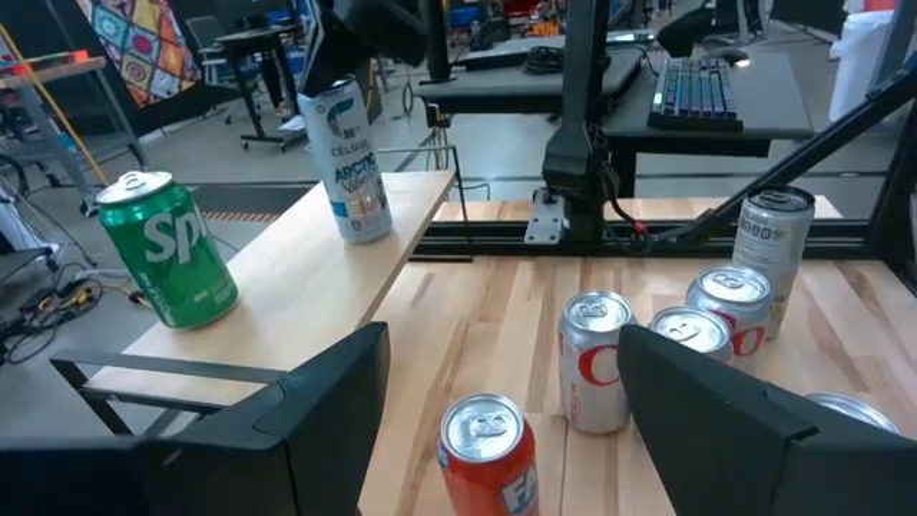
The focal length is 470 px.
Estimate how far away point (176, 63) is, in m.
5.165
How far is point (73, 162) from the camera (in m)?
3.297
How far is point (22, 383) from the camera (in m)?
1.942
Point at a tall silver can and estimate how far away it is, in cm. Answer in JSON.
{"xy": [333, 112], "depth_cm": 40.2}
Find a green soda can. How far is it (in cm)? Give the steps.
Pixel: (151, 220)
Edges: (126, 173), (209, 322)
Size in pixels = √((209 − 126)² + (322 − 173)²) = 171 px
Physical size ≈ 13.3 cm
Depth = focal length × physical size / size in pixels = 470 × 13.3 / 171 = 36.6 cm
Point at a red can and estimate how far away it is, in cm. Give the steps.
Pixel: (485, 453)
Edges: (439, 455), (535, 455)
Size in pixels = 535 − 439 = 96 px
Physical size ≈ 6.2 cm
Depth = focal length × physical size / size in pixels = 470 × 6.2 / 96 = 30.4 cm
